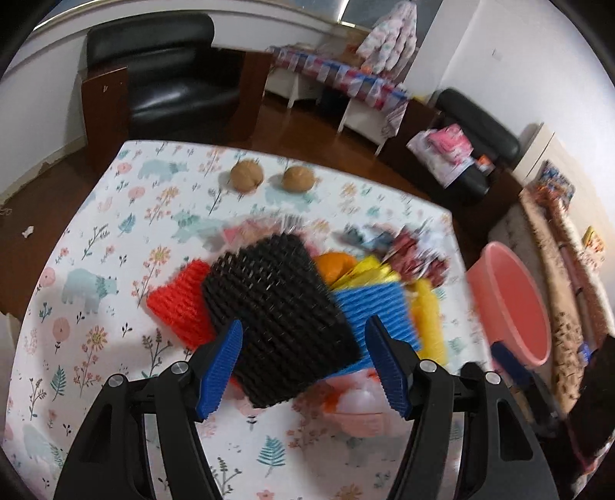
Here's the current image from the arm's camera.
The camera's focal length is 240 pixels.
- how far away is the spot at pixel x=294, y=370 from the camera in this shot
[cm]
- 11.7 centimetres.
- So which is further, the spot at pixel x=382, y=204 or the spot at pixel x=456, y=169?
- The spot at pixel x=456, y=169.
- Quick one: depth of the spot at pixel x=344, y=60, in cm?
- 142.3 centimetres.
- How far is the spot at pixel x=215, y=145 from where the picture was taken, in cm?
- 106.7 centimetres.
- What distance separates the spot at pixel x=419, y=198 from the camera, in cm?
- 137.6 centimetres.
- How far is the spot at pixel x=425, y=169 from me, looking through this camera, in cm?
- 132.9 centimetres.
- Length of the straight line joining the spot at pixel x=382, y=204 and the spot at pixel x=294, y=370, in cm?
- 26.2 centimetres.
